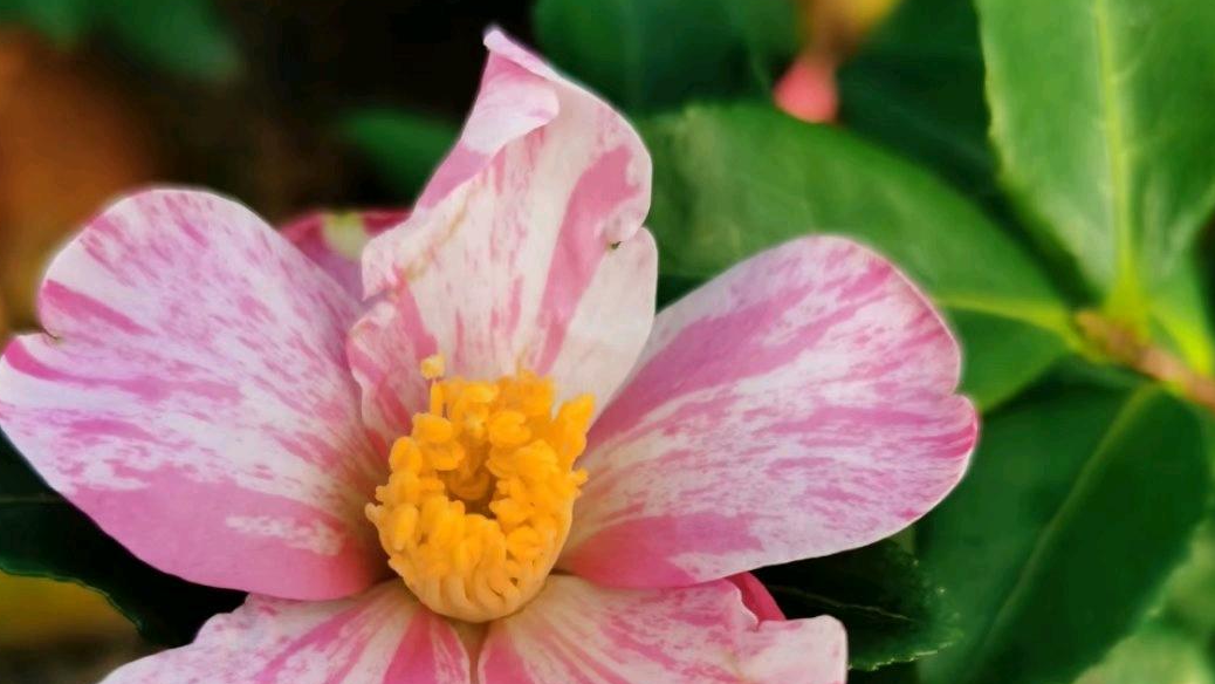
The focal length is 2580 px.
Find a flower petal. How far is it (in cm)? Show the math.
Pixel: (200, 399)
Edges: (84, 232), (336, 595)
Size in the image = sqrt((336 - 84)^2 + (595 - 232)^2) = 442 px
Real size: about 3.0 cm
Depth = focal length * real size / size in the image = 2580 * 3.0 / 442 = 17.5 cm
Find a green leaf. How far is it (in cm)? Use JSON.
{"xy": [1111, 7], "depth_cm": 20.4}
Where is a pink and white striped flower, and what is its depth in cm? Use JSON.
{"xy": [464, 529], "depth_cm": 18.0}
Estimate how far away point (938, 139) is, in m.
0.232
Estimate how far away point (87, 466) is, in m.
0.172
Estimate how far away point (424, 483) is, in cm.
18.2
